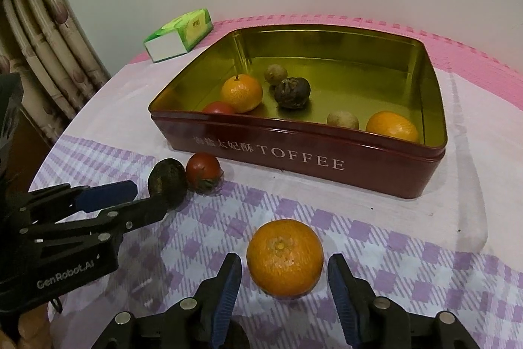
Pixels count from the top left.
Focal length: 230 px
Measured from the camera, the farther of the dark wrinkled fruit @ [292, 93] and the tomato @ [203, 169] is the dark wrinkled fruit.
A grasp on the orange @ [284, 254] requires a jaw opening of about 4.0 cm.
